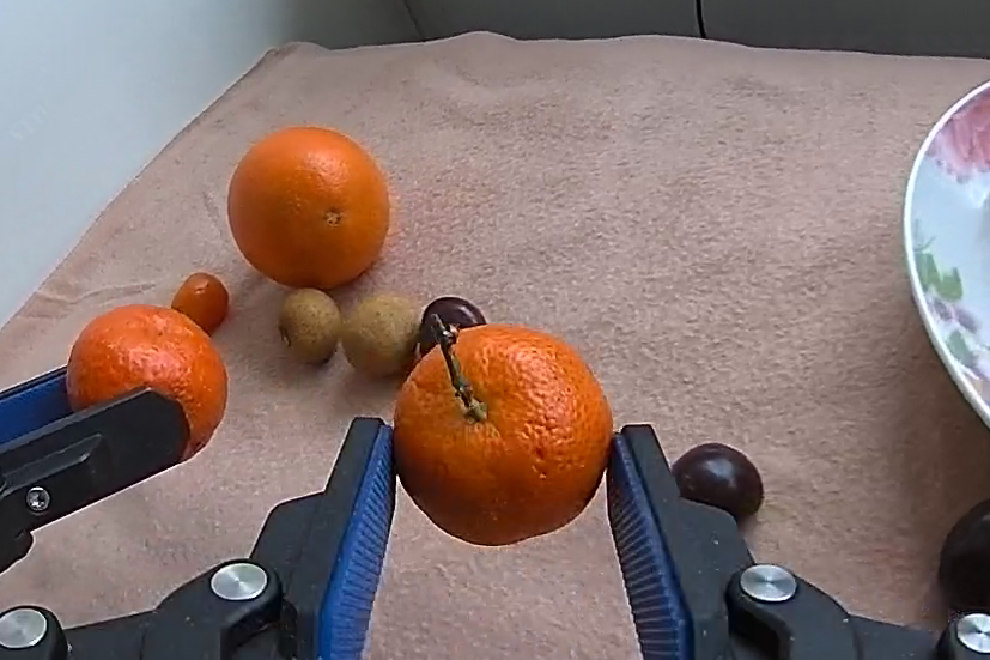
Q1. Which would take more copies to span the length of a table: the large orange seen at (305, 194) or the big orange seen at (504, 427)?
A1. The big orange.

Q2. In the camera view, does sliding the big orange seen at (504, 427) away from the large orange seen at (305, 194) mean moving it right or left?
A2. Right.

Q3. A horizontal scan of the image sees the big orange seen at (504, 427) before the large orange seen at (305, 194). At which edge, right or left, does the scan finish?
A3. Left.

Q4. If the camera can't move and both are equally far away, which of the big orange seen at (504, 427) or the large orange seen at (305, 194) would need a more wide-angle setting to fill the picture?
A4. The large orange.

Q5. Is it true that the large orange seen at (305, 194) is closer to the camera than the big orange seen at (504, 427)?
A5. No.

